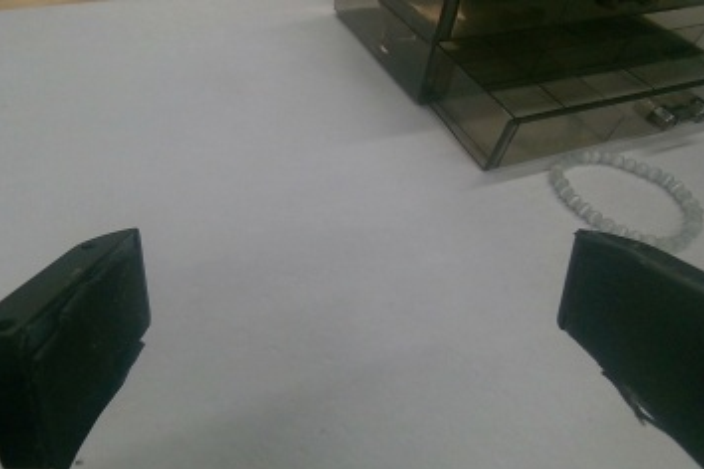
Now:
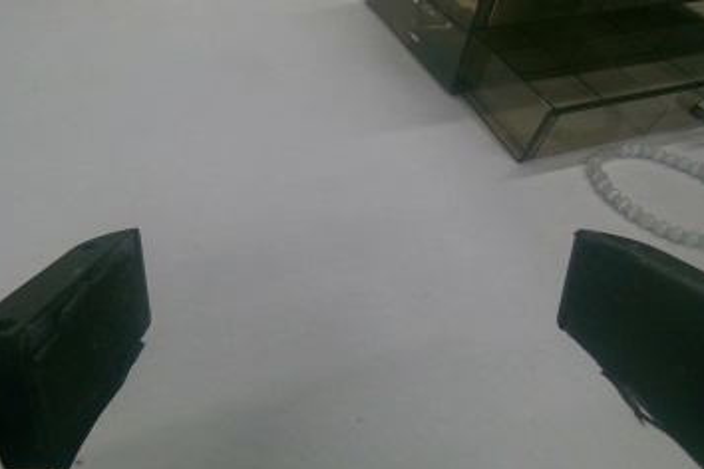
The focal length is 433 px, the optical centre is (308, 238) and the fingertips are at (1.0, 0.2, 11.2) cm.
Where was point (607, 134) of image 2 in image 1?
[569, 141]
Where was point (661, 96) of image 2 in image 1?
[619, 104]
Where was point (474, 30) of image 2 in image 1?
[437, 42]
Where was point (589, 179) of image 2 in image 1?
[552, 186]
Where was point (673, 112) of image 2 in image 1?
[630, 119]
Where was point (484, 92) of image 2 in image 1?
[450, 102]
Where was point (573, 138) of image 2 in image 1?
[536, 145]
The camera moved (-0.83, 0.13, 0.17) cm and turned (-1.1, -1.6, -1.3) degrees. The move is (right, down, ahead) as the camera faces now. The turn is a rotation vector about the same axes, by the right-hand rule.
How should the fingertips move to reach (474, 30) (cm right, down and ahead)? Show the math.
Match in image 1: (437, 42)
Lens distortion: small
Corrected for the turn = (437, 42) rotated by (1.1, 1.6, 1.3) degrees = (456, 33)
Parallax in x = 456 - 474 = -18 px
Pixels from centre = 456 - 308 = 148 px
Depth = (focal length * move right - pixels from centre * move ahead) / parallax = (433 * (-0.83) - 148 * 0.17) / (-18) = (-359.39 - 25.16) / (-18) = -384.55 / (-18) = 21.4 cm
Right of the camera = (x - centre x) * depth / focal length = (474 - 308) * 21.4 / 433 = 8.2 cm
Down from the camera = (y - centre y) * depth / focal length = (30 - 238) * 21.4 / 433 = -10.3 cm
From the fingertips = (right, down, depth) - fingertips = (8.2, -10.3, 21.4) - (1.0, 0.2, 11.2) = (7.2, -10.5, 10.2) cm
Is that point where the fingertips would close? no
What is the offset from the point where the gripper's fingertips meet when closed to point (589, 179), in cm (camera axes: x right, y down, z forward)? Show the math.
Match in image 1: (552, 186)
Lens distortion: small
Corrected for the turn = (552, 186) rotated by (1.1, 1.6, 1.3) degrees = (570, 182)
Parallax in x = 570 - 589 = -19 px
Pixels from centre = 570 - 308 = 262 px
Depth = (focal length * move right - pixels from centre * move ahead) / parallax = (433 * (-0.83) - 262 * 0.17) / (-19) = (-359.39 - 44.54) / (-19) = -403.93 / (-19) = 21.3 cm
Right of the camera ~ 14.0 cm
Down from the camera ~ -2.9 cm
From the fingertips = (right, down, depth) - fingertips = (14.0, -2.9, 21.3) - (1.0, 0.2, 11.2) = (13.0, -3.1, 10.1) cm
Is that point where the fingertips would close? no
